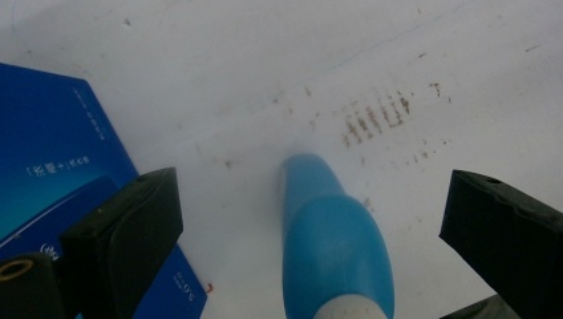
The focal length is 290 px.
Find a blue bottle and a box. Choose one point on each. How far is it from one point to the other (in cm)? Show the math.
Blue bottle: at (336, 266), depth ≈ 12.1 cm
Box: at (67, 168), depth ≈ 19.3 cm
Difference in the image plane ≈ 17.3 cm
Depth difference = 19.3 − 12.1 = 7.2 cm
Straight-line distance = √(difference in the image plane² + depth difference²) = √(17.3² + 7.2²) = 18.7 cm
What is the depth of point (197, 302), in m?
0.280
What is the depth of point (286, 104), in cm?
27.3
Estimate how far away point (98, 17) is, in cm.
25.5
